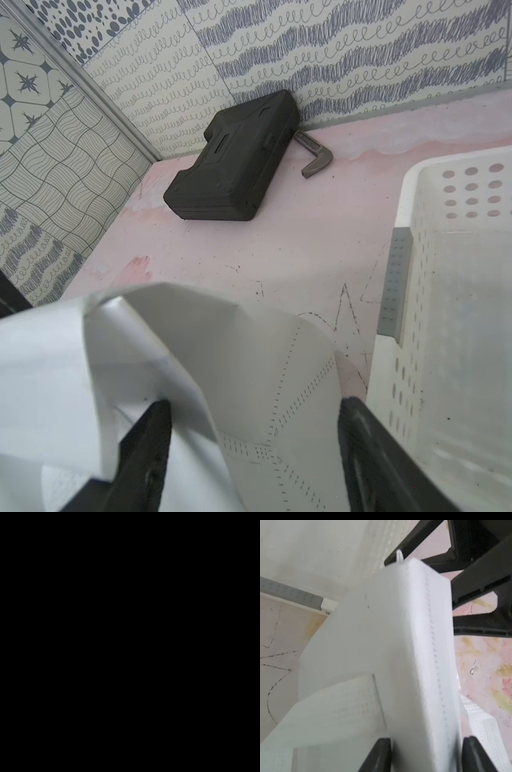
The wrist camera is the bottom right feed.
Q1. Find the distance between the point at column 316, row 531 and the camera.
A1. Roughly 0.345 m

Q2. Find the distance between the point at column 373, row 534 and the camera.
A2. Roughly 0.359 m

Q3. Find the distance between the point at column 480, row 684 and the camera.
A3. Roughly 0.341 m

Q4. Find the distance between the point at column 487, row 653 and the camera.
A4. Roughly 0.353 m

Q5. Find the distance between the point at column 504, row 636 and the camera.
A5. Roughly 0.132 m

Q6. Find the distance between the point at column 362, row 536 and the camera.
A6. Roughly 0.355 m

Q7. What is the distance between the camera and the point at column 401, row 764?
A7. Roughly 0.093 m

